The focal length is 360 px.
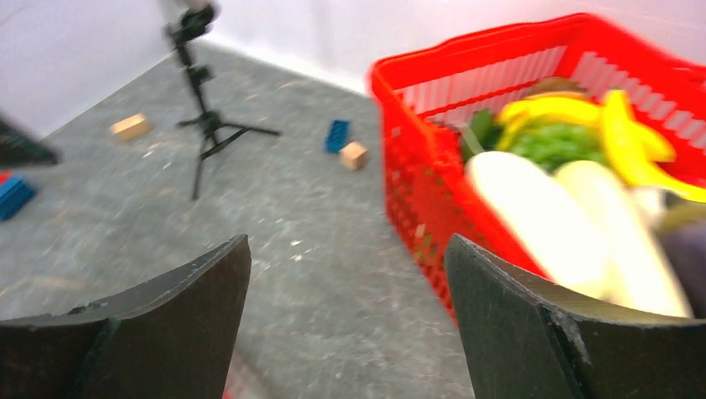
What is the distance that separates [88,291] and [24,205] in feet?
0.67

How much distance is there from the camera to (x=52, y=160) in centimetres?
30.9

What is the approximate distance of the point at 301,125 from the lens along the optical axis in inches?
25.97

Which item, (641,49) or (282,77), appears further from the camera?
(282,77)

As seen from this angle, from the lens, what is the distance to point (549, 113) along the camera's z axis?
1.333 feet

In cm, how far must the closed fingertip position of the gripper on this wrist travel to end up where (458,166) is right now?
15.9

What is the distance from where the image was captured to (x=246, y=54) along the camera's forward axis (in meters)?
0.80

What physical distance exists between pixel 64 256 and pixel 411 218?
47.0cm

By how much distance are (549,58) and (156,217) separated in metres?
0.58

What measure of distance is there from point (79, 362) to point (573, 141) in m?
0.43

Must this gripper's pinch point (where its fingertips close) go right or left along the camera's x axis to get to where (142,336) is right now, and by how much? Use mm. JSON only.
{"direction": "left", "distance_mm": 40}

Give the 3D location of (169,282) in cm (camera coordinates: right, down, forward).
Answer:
(-4.7, 2.1, 9.3)

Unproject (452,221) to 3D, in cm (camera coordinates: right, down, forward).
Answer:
(9.3, 1.9, 32.9)

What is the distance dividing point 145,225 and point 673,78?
675 mm

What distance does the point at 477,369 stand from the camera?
0.11m

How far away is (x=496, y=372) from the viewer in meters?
0.10

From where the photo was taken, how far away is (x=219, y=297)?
0.370 ft

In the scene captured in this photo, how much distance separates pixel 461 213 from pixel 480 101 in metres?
0.22

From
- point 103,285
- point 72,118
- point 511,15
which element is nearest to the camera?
point 103,285

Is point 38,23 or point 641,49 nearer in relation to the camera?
point 641,49

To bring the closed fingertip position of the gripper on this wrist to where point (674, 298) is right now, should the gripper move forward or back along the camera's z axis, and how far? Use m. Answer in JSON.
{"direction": "forward", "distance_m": 0.098}

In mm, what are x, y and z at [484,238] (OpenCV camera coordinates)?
(98, 28, 264)

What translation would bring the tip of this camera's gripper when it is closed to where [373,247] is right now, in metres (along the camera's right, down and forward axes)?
(0.033, 0.049, 0.358)

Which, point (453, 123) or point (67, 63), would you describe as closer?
point (453, 123)

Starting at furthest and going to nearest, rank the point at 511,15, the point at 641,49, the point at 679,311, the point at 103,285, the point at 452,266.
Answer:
the point at 511,15
the point at 103,285
the point at 641,49
the point at 679,311
the point at 452,266

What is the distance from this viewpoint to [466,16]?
556 millimetres

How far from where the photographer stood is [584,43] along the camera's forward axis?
0.44 metres
